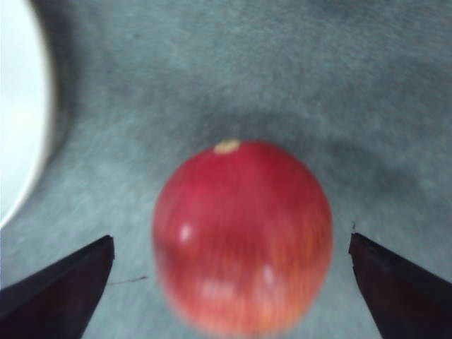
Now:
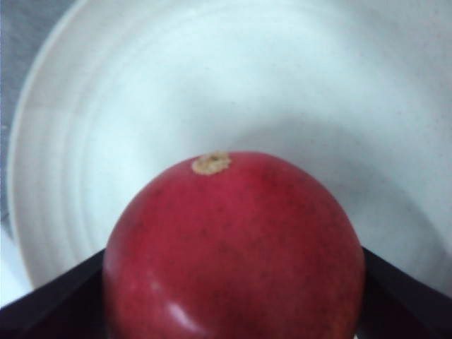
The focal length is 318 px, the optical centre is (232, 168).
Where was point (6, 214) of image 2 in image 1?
out of view
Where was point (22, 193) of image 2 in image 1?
out of view
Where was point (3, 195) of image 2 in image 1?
out of view
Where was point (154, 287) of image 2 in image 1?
moved
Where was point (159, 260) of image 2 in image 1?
moved
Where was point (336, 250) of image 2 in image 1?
on the gripper
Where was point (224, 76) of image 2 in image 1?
out of view
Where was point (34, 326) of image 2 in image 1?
on the gripper
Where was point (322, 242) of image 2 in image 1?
on the gripper
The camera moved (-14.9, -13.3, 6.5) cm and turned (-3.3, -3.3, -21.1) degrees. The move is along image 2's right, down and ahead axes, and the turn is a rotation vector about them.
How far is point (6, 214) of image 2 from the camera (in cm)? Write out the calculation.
Match in image 1: out of view, so can't triangulate
Depth by eye ≈ 18.0 cm
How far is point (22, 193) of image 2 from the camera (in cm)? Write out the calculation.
Match in image 1: out of view, so can't triangulate
Depth by eye ≈ 14.4 cm
